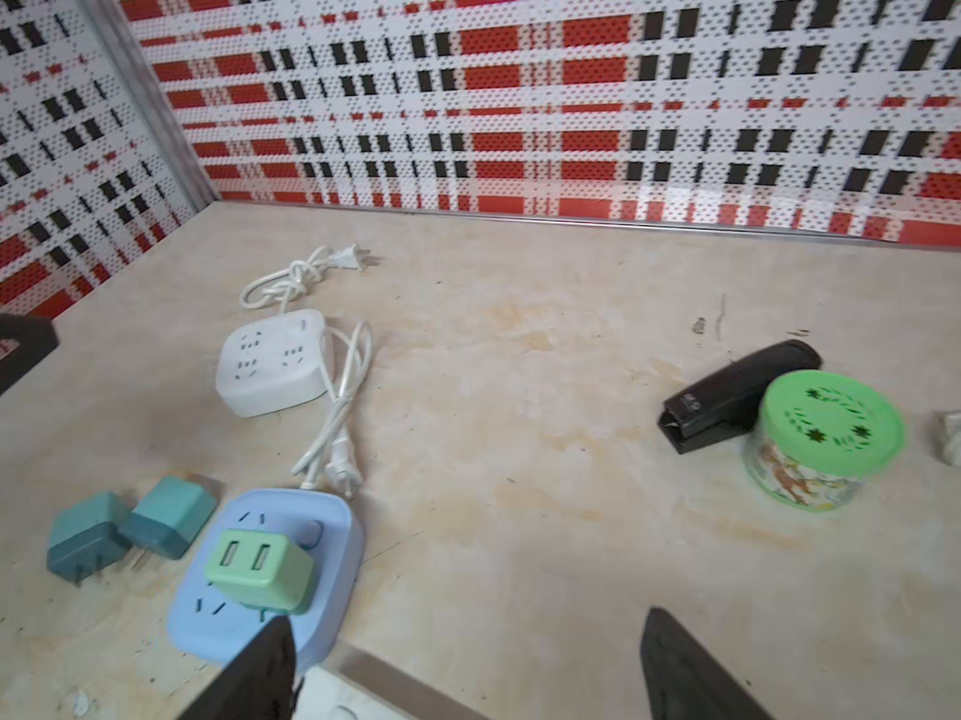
<question>Compared with the outer teal plug located at 87,537, which side edge of the frame is the green adapter closer to, left or right?</question>
<answer>right</answer>
<question>Which side of the frame, right or left, would you cut away to lose the outer teal plug located at 87,537 while keeping the green adapter?</question>
<answer>left</answer>
<question>Scanning the image right to left, which of the inner teal plug located at 170,515 or the blue socket cube located at 334,585 would the arm reach last?</question>
<answer>the inner teal plug</answer>
<question>Suppose a pointer is wrongly resting on the inner teal plug located at 170,515 instead of the blue socket cube located at 334,585. To fix it, should it slide left or right in the picture?</question>
<answer>right</answer>
